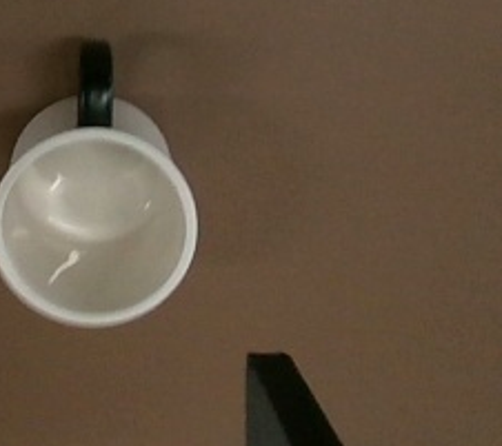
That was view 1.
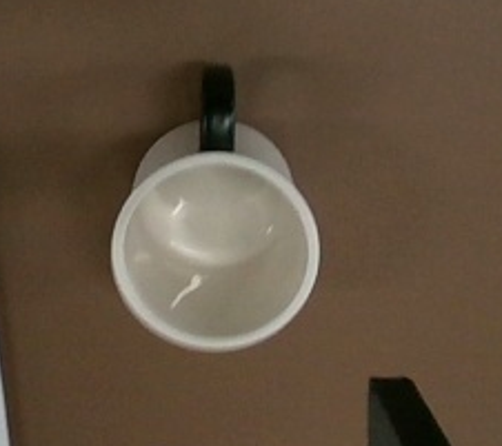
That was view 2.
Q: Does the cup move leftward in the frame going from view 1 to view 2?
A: no
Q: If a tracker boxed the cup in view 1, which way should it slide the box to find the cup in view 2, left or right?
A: right
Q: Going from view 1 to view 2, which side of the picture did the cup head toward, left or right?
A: right
